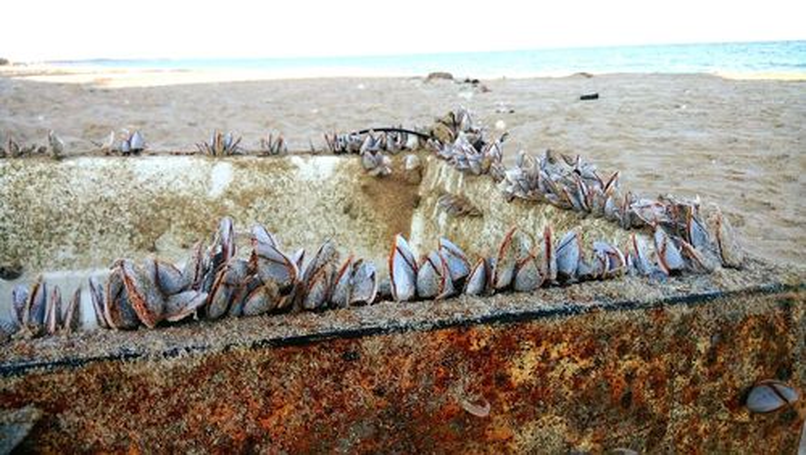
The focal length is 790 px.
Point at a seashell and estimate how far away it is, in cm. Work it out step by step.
Pixel: (402, 270)
Endpoints: (398, 234), (403, 300)
Size in pixels = √((403 - 398)² + (300 - 234)²) = 66 px
Physical size ≈ 3.8 cm
Distance from the camera = focal length · physical size / size in pixels = 790 · 3.8 / 66 = 45.5 cm
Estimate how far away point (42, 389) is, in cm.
38.1
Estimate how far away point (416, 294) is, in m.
0.45
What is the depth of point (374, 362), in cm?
41.1
